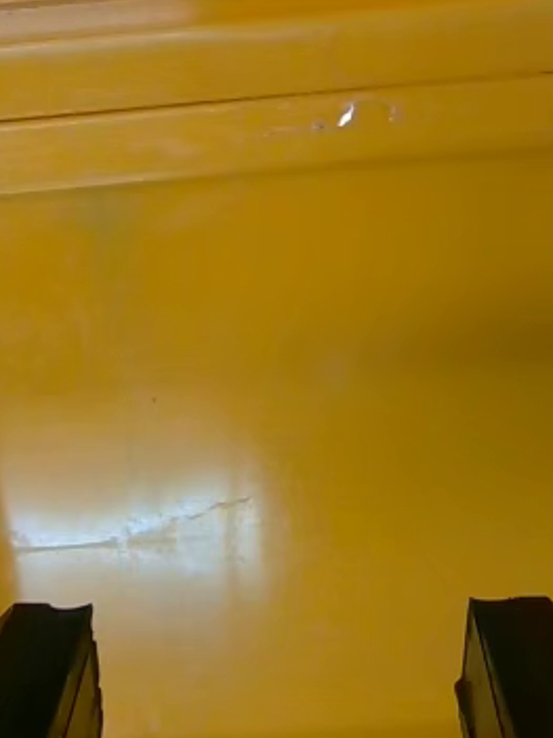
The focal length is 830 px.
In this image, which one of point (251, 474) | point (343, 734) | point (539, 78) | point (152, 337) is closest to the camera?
point (539, 78)

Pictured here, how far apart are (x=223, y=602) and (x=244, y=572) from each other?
0.048ft

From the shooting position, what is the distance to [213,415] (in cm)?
26.6

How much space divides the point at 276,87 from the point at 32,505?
0.180 metres

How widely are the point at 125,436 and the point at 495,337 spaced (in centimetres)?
12.0

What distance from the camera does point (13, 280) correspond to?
246 mm

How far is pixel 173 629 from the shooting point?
30.6 cm

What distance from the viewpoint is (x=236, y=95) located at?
0.157 metres

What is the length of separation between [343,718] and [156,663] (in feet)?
0.236

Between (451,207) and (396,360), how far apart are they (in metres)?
0.051

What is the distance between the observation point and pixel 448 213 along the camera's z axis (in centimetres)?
23.4

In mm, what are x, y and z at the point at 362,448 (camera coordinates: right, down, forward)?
(28, 25, 270)

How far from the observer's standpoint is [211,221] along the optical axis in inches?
9.30

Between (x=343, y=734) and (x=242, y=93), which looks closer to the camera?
(x=242, y=93)

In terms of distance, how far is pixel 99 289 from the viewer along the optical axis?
247 millimetres

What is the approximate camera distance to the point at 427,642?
12.09 inches

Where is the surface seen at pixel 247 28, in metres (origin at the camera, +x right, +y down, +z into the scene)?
(-0.006, -0.065, 0.151)

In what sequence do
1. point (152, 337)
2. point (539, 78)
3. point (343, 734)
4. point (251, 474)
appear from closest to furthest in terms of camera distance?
1. point (539, 78)
2. point (152, 337)
3. point (251, 474)
4. point (343, 734)

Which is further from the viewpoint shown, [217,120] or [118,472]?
[118,472]

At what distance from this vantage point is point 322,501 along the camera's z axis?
280 mm

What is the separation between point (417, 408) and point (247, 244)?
7.5cm

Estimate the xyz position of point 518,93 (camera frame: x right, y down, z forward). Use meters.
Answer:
(0.048, -0.054, 0.156)

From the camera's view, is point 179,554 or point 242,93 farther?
point 179,554
